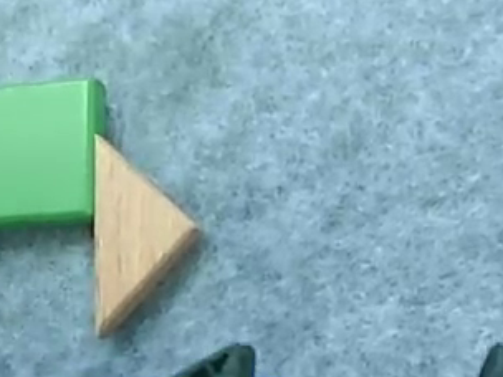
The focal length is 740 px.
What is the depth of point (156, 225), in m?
0.173
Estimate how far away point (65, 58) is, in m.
0.196
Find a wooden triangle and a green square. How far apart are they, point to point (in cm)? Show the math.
Wooden triangle: pixel (134, 235), depth: about 17.4 cm
Green square: pixel (30, 152), depth: about 18.2 cm
Offset in the image plane: about 3.4 cm
Depth offset = 18.2 - 17.4 = 0.8 cm
Distance = sqrt(offset in the image plane^2 + depth offset^2) = sqrt(3.4^2 + 0.8^2) = 3.5 cm
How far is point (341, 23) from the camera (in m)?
0.184
